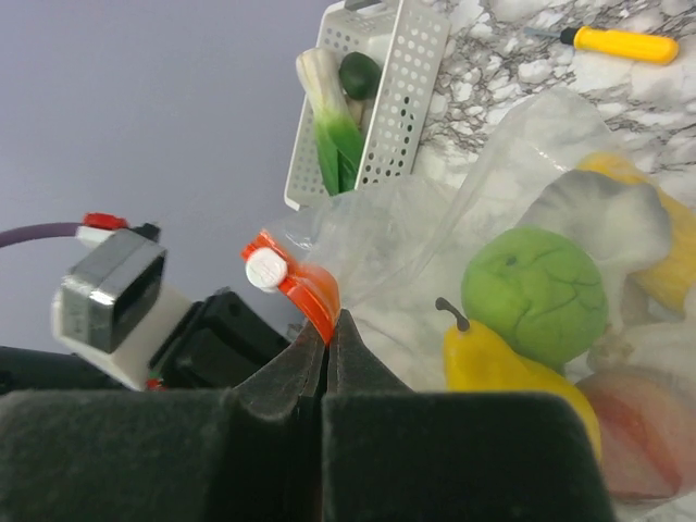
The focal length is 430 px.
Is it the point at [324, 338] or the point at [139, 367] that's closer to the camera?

the point at [324, 338]

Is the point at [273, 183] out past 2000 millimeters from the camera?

no

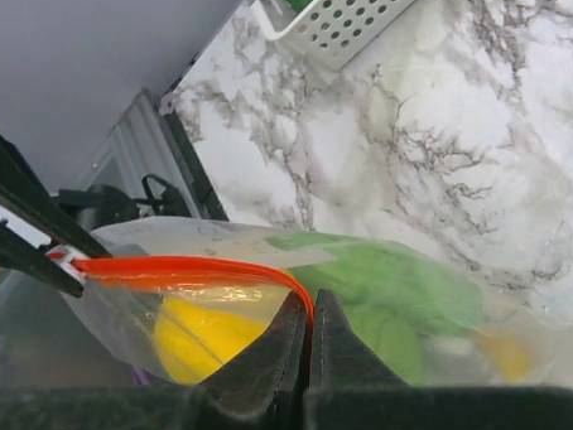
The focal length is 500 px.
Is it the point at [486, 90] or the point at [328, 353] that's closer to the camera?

the point at [328, 353]

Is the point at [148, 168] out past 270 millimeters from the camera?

yes

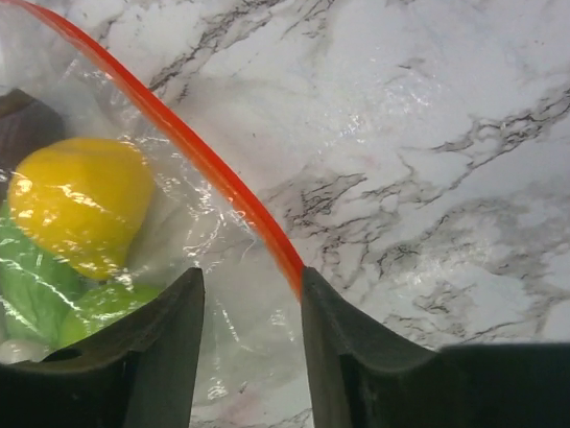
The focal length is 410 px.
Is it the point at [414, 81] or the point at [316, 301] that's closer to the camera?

the point at [316, 301]

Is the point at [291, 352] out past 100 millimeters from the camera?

yes

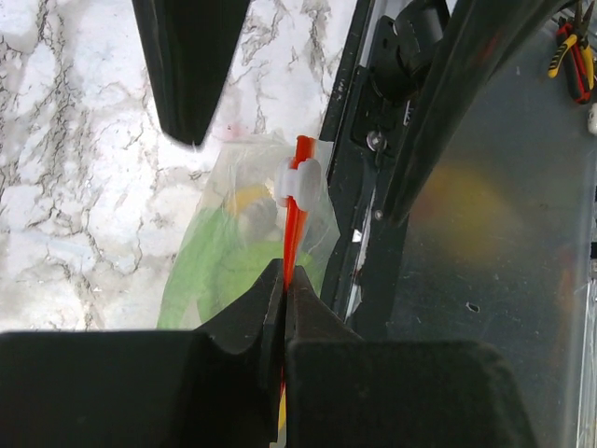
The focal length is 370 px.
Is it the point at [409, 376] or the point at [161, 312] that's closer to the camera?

the point at [409, 376]

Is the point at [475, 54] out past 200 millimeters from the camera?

no

